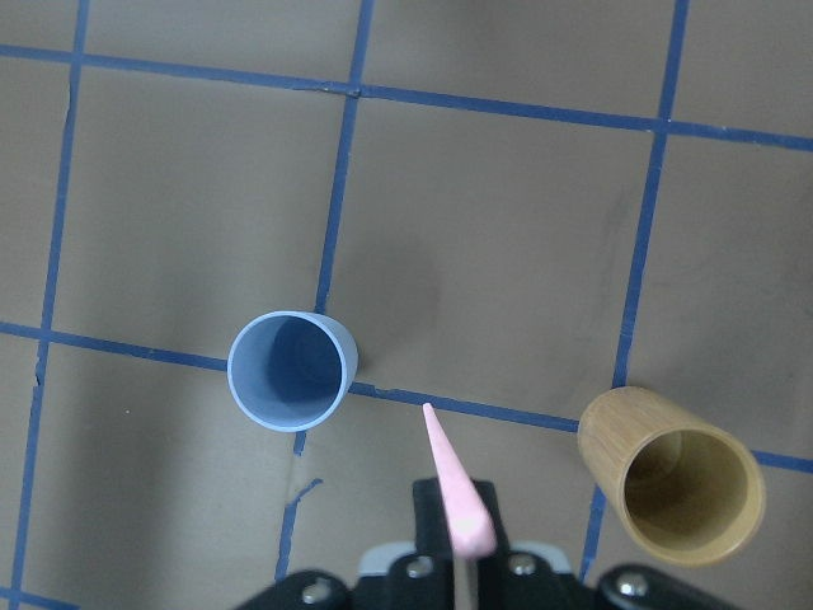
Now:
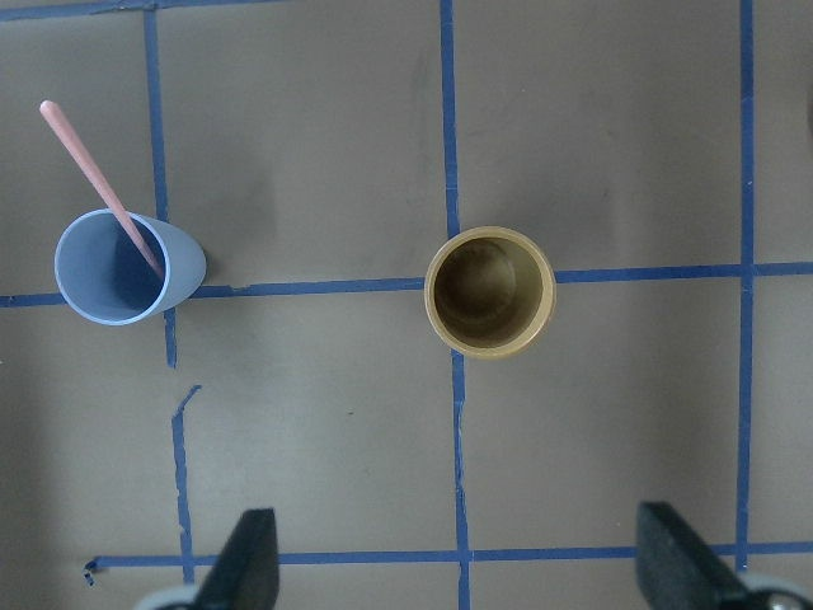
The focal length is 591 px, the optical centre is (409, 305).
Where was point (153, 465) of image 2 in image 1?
[255, 549]
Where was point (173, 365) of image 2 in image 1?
[298, 452]
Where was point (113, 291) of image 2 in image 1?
[271, 384]
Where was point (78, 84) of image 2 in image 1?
[266, 157]
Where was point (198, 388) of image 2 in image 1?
[319, 482]
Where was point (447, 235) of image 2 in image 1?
[612, 384]
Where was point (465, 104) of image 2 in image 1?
[658, 253]
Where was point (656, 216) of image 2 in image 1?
out of view
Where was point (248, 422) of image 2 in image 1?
[362, 528]
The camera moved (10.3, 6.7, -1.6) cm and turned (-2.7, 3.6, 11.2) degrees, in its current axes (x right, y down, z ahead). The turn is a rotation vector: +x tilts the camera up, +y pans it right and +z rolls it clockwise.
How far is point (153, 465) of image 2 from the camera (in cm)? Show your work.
Same point in image 1: (255, 549)
Lens distortion: small
Corrected for the turn = (255, 549) rotated by (2.7, -3.6, -11.2) degrees = (266, 549)
Disparity in x = 266 - 153 = 113 px
Pixels from centre = 266 - 409 = -143 px
Depth = (focal length * move right - pixels from centre * move ahead) / disparity = (591 * 10.3 - (-143) * (-1.6)) / 113 = (6087.3 - 228.8) / 113 = 5858.5 / 113 = 51.8 cm
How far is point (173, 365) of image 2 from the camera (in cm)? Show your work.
Same point in image 1: (298, 452)
Lens distortion: small
Corrected for the turn = (298, 452) rotated by (2.7, -3.6, -11.2) degrees = (289, 447)
Disparity in x = 289 - 173 = 116 px
Pixels from centre = 289 - 409 = -120 px
Depth = (focal length * move right - pixels from centre * move ahead) / disparity = (591 * 10.3 - (-120) * (-1.6)) / 116 = (6087.3 - 192) / 116 = 5895.3 / 116 = 50.8 cm
